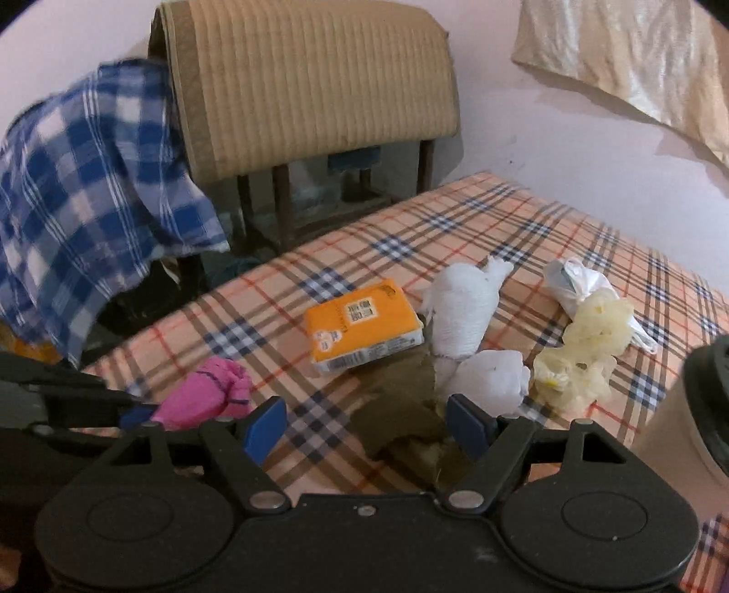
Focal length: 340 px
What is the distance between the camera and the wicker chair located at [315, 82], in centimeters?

61.3

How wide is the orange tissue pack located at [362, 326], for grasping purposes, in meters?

0.075

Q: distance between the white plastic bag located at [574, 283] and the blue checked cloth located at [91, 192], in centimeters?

74.9

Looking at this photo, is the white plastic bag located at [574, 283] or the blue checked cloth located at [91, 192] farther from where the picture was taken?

blue checked cloth

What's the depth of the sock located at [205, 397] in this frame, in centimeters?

16.3

